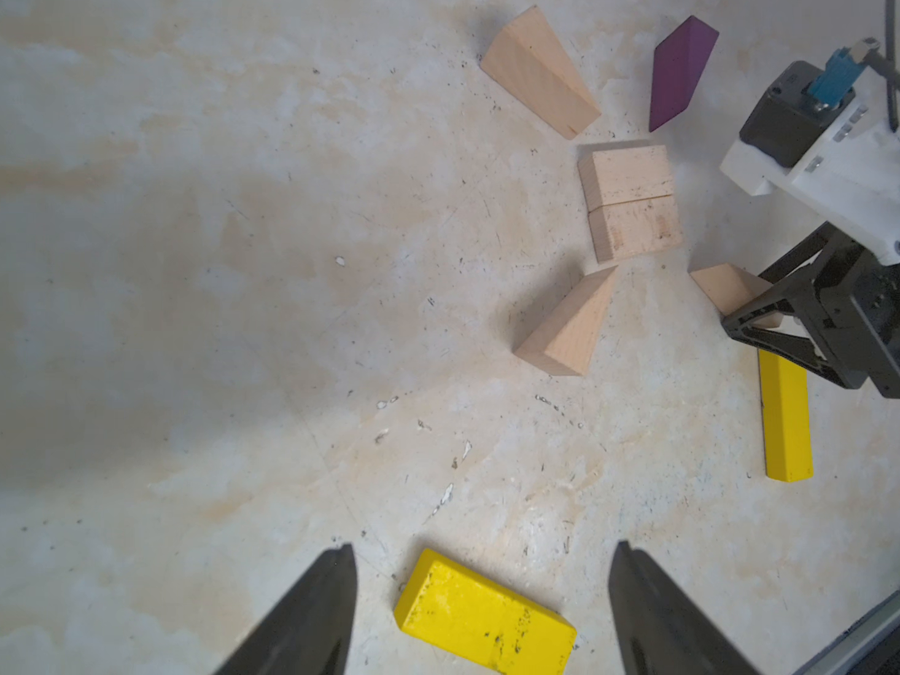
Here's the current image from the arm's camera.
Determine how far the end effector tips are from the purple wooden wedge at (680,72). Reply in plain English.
Distance is 28.0 centimeters.
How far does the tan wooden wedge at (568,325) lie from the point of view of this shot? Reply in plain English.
Approximately 19.9 centimeters.
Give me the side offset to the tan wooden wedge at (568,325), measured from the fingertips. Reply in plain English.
4.8 centimeters right, approximately.
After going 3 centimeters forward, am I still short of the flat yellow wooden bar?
Yes
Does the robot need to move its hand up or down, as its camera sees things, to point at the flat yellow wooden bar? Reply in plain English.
Needs to go down.
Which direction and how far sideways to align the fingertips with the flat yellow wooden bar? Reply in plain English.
Best guess: 0.7 centimeters right.
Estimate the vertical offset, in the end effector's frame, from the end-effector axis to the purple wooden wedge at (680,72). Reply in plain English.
The gripper should go 10.2 centimeters up.
